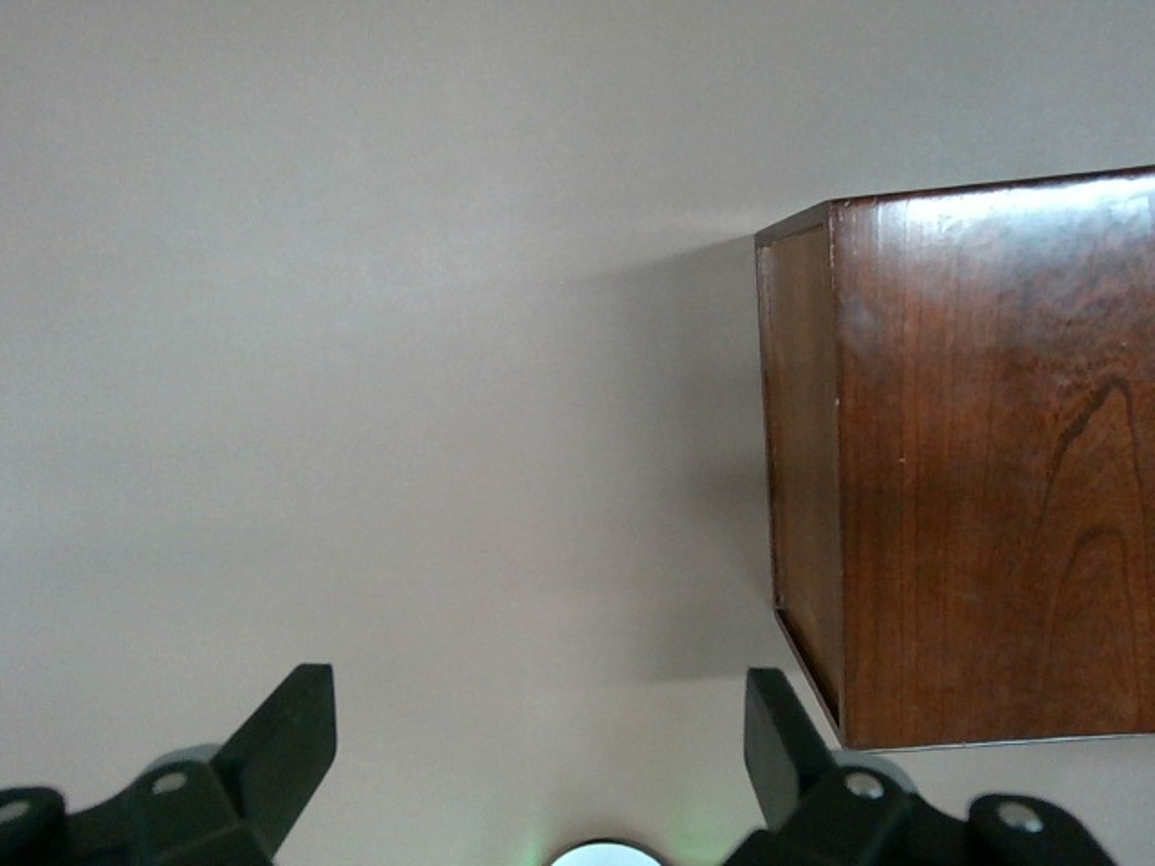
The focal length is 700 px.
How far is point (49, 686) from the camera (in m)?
0.701
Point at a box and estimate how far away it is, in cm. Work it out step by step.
Location: (984, 453)
Edges: (953, 189), (982, 738)
Apparent size = sqrt((982 - 953)^2 + (738 - 189)^2) = 550 px
True size ≈ 33.7 cm
Distance from the camera = focal length * true size / apparent size = 700 * 33.7 / 550 = 42.9 cm
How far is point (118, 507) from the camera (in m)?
0.662
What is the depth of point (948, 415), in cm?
40.3
